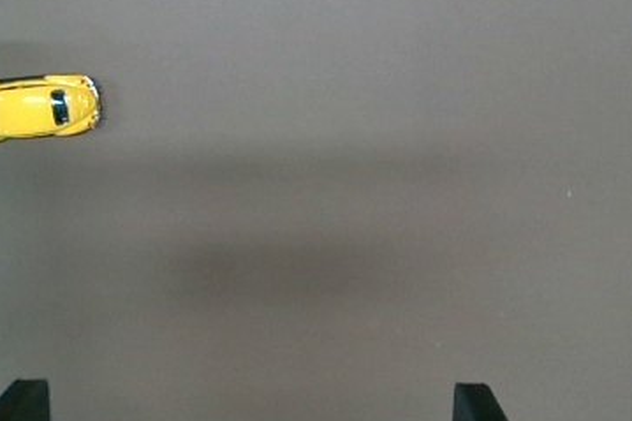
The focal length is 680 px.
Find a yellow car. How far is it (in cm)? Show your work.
Location: (32, 106)
Endpoints: (26, 78), (30, 136)
Span in the image = sqrt((30 - 26)^2 + (136 - 78)^2) = 58 px
Actual span ≈ 4.3 cm
Distance = focal length * actual span / span in the image = 680 * 4.3 / 58 = 50.4 cm
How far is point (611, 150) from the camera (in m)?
0.541
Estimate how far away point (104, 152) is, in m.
0.535
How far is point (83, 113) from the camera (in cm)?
50.9
